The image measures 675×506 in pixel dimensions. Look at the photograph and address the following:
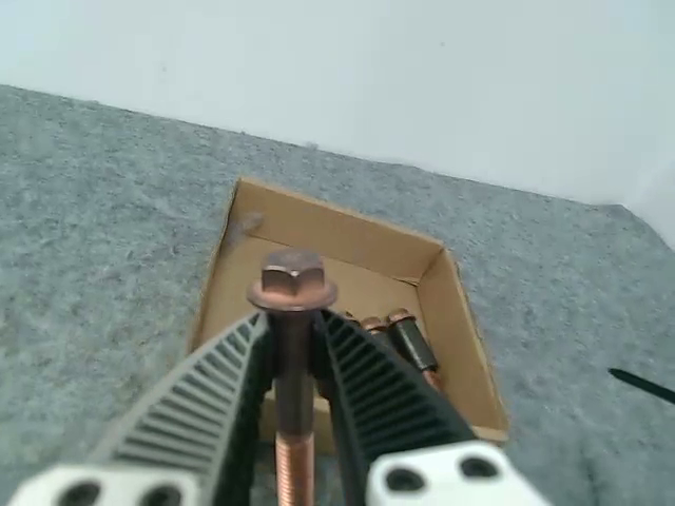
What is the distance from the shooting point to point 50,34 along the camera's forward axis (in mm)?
460

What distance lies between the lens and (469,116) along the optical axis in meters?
0.604

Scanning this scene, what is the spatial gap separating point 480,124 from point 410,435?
0.594 metres

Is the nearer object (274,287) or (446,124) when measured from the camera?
(274,287)

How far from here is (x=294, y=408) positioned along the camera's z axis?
0.128 m

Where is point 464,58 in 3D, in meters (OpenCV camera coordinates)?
(0.148, -0.229, 0.550)

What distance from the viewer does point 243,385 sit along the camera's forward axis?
0.095m

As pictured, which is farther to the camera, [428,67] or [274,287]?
[428,67]

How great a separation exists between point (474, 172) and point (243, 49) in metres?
0.349

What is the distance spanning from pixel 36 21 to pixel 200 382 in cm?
50.5

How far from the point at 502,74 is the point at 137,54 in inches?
16.16

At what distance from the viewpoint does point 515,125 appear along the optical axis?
0.625 metres

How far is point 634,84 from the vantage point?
0.612m

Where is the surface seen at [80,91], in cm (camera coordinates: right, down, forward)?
(-26.8, -17.4, 50.1)

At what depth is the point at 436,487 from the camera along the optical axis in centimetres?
7.0

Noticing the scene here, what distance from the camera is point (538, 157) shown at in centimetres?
66.8
